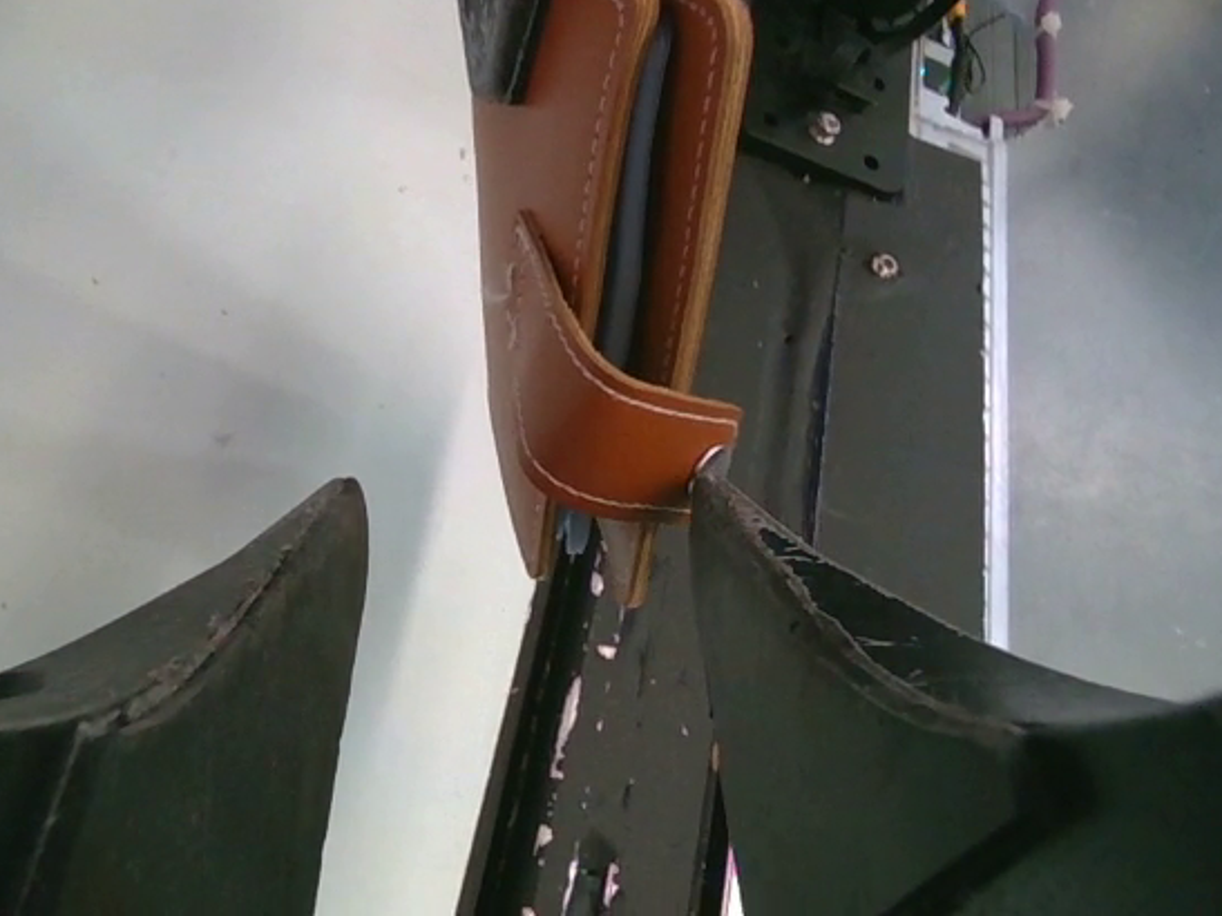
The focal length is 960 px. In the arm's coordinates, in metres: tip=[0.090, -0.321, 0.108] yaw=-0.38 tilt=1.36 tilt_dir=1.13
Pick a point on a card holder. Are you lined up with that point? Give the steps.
Card holder: at (606, 434)
Spot straight below the gripper: (526, 497)
Error right in the picture ≈ 0.005 m
Error up in the picture ≈ 0.002 m
Picture right, in the arm's axes = (cos(yaw), sin(yaw)) = (cos(-0.38), sin(-0.38)) = (0.929, -0.371)
Picture up, in the arm's axes = (-sin(yaw), cos(yaw)) = (0.371, 0.929)
Move = error right * picture right + error up * picture up = 0.005 * (0.929, -0.371) + 0.002 * (0.371, 0.929) = (0.005, 0.000) m
New position = tip + move = (0.090, -0.321) + (0.005, 0.000) = (0.095, -0.321) m
Length of the move = sqrt(0.005^2 + 0.000^2) = 0.005 m
Lined up (within 0.02 m)? 0.005 < 0.02, so yes
